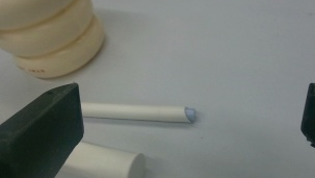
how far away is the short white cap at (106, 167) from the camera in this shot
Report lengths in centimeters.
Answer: 15.1 centimeters.
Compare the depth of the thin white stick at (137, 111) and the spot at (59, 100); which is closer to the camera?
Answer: The spot at (59, 100).
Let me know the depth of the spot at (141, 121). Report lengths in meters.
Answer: 0.196 meters.
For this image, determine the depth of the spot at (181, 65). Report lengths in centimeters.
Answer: 22.6 centimeters.
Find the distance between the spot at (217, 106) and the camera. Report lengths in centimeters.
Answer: 18.8 centimeters.
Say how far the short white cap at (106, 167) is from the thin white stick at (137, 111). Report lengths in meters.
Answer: 0.053 meters.
